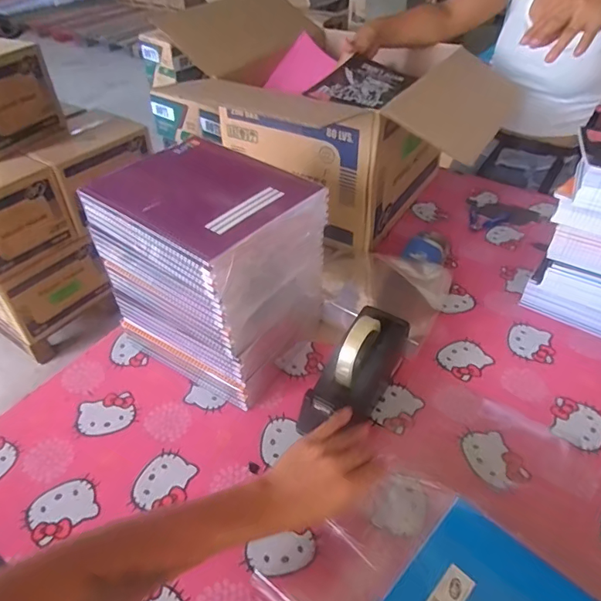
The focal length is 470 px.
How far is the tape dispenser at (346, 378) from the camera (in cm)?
67.2
